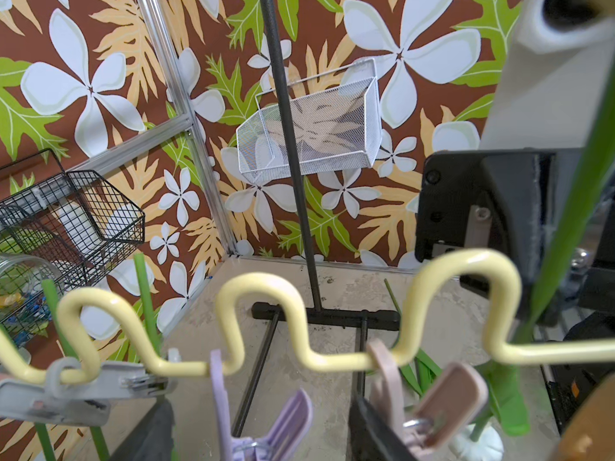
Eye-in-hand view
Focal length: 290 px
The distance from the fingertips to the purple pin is 0.9 cm.
